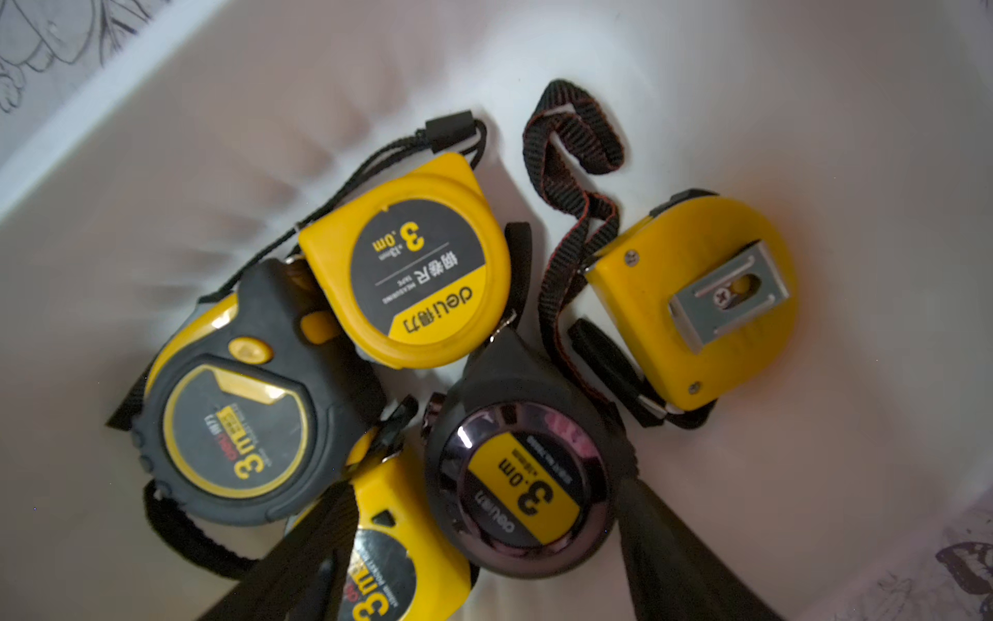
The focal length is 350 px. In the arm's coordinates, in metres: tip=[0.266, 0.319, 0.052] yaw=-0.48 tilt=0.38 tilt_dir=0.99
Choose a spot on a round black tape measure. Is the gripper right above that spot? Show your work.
Round black tape measure: at (524, 484)
Where the gripper would land: (488, 486)
Gap right in the image ≈ 0.010 m
Gap up in the image ≈ 0.001 m
Image right, in the arm's axes = (cos(yaw), sin(yaw)) = (cos(-0.48), sin(-0.48)) = (0.887, -0.462)
Image up, in the arm's axes = (-sin(yaw), cos(yaw)) = (0.462, 0.887)
Move = gap right × image right + gap up × image up = 0.010 × (0.887, -0.462) + 0.001 × (0.462, 0.887) = (0.009, -0.004) m
Target = tip + move = (0.266, 0.319) + (0.009, -0.004) = (0.275, 0.315) m
Length of the move = √(0.009² + (-0.004)²) = 0.010 m
Lined up (within 0.02 m)? 0.010 < 0.02, so yes
